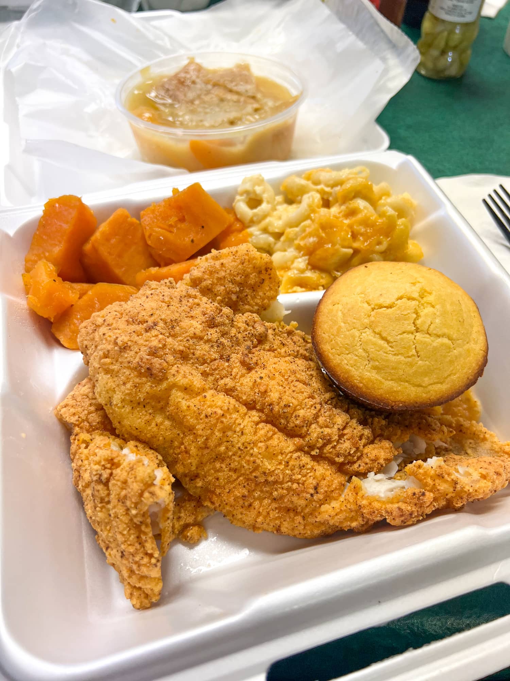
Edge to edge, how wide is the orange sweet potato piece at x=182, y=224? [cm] 4.1
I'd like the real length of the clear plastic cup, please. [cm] 10.4
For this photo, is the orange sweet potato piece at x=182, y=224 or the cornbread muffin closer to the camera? cornbread muffin
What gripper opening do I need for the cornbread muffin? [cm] 7.1
